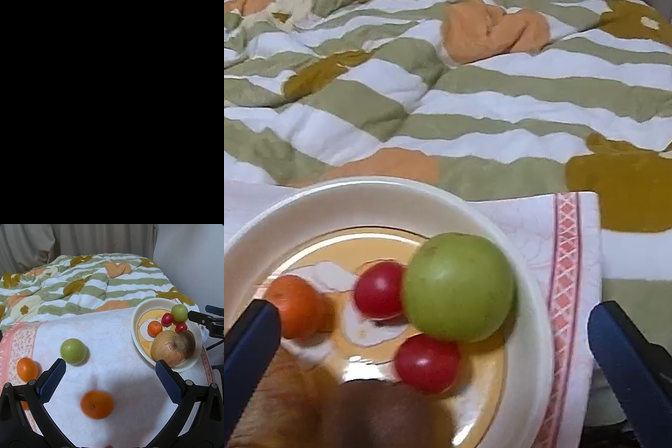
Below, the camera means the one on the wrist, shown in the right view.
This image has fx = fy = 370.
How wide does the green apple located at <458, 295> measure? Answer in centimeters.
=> 5.2
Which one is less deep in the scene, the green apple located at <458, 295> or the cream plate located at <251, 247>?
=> green apple
